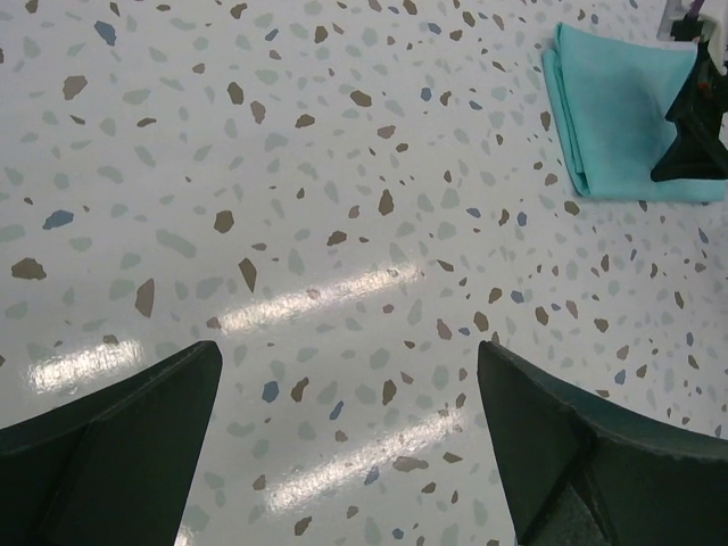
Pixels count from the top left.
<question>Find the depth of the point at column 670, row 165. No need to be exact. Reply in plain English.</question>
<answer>Maybe 469 mm.</answer>
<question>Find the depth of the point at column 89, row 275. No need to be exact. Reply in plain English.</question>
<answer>Maybe 305 mm.</answer>
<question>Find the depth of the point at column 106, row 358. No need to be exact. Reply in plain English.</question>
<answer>Maybe 299 mm.</answer>
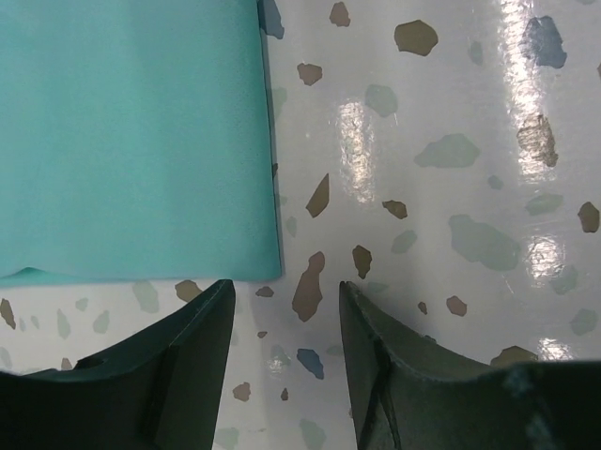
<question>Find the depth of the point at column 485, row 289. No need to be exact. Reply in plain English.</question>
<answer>Maybe 136 mm.</answer>
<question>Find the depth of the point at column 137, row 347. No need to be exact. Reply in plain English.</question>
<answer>Maybe 82 mm.</answer>
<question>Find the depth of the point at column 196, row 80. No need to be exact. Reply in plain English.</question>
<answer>Maybe 156 mm.</answer>
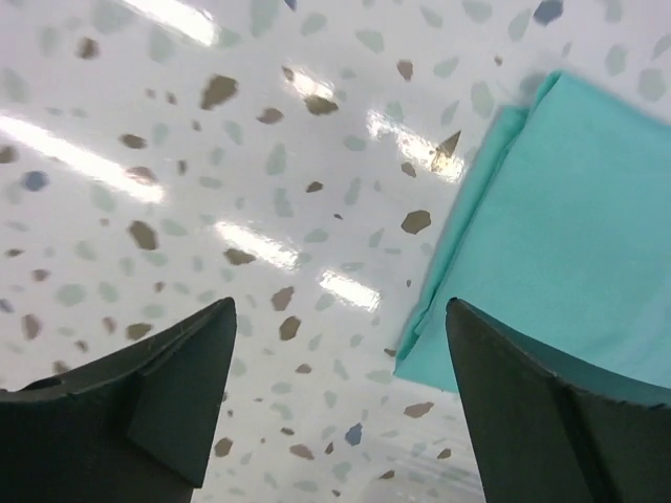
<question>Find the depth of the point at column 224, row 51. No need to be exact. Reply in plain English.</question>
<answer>Maybe 228 mm.</answer>
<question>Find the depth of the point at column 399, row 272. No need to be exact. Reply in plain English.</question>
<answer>Maybe 272 mm.</answer>
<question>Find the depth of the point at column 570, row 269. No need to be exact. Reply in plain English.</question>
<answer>Maybe 251 mm.</answer>
